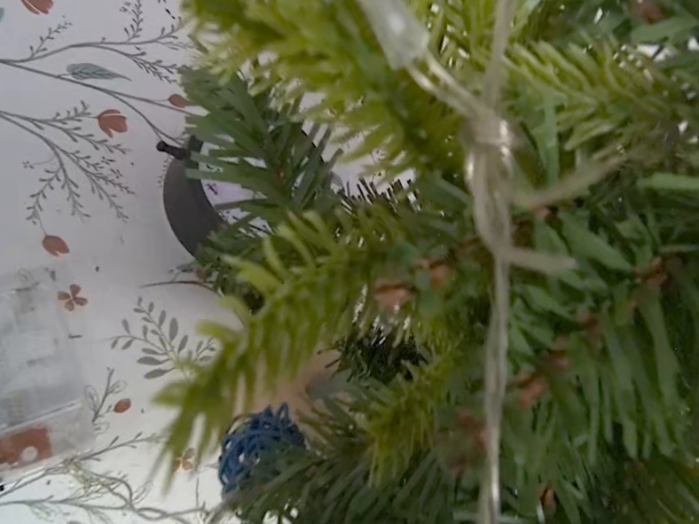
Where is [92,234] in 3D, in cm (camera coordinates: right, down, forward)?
(-12.9, -1.4, 32.9)

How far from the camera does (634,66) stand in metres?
0.09

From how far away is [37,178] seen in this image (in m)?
0.33

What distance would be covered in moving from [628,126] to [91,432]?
0.29 meters

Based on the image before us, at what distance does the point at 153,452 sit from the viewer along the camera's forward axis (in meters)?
0.31

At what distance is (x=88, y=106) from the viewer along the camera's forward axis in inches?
13.69

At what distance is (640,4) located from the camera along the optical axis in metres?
0.09

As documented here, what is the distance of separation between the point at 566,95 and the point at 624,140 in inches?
0.42

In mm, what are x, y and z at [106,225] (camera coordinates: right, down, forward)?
(-124, -18, 334)

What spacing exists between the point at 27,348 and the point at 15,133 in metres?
0.11

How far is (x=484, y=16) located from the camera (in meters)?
0.09

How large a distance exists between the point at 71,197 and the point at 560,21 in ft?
0.96

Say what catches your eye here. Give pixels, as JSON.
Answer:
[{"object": "string lights", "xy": [491, 217]}, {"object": "clear box", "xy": [3, 375]}]

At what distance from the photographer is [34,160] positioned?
326 mm

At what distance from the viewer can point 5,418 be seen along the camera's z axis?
274 mm
